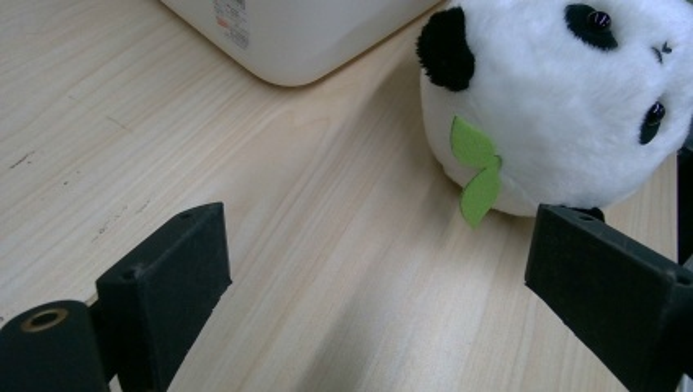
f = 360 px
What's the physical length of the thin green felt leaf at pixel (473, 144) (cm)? 2.2 cm.
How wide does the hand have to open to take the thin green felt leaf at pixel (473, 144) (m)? 0.015 m.
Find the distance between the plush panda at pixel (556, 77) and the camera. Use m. 0.138 m.
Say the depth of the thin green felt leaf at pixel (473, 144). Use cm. 16.3 cm.
